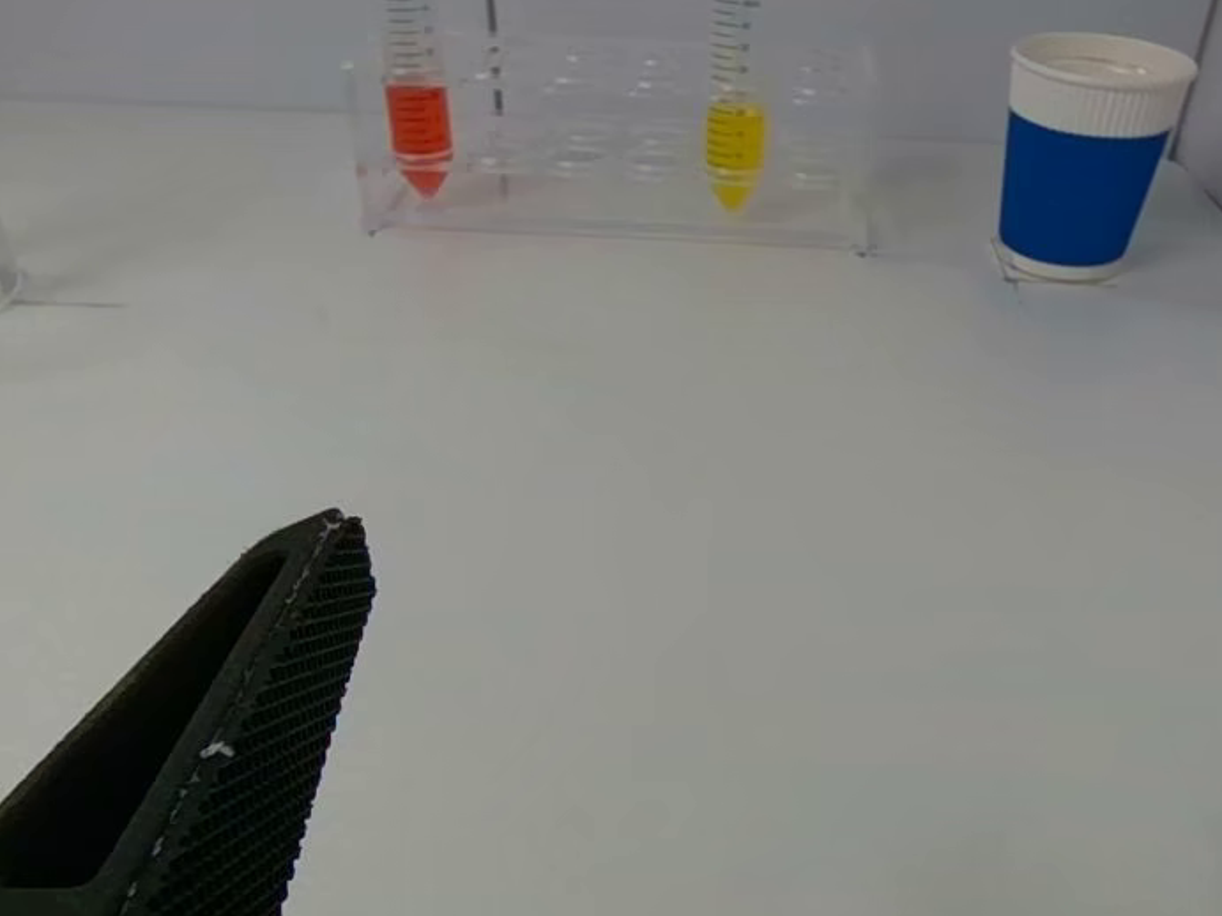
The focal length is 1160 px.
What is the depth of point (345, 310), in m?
0.472
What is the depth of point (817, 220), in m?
0.547
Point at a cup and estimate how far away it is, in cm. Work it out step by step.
Pixel: (1097, 94)
Edges: (1087, 281), (1106, 35)
Span in the image = sqrt((1106 - 1087)^2 + (281 - 35)^2) = 247 px
Real span ≈ 10.7 cm
Depth = focal length * real span / span in the image = 1160 * 10.7 / 247 = 50.3 cm
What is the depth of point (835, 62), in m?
0.590
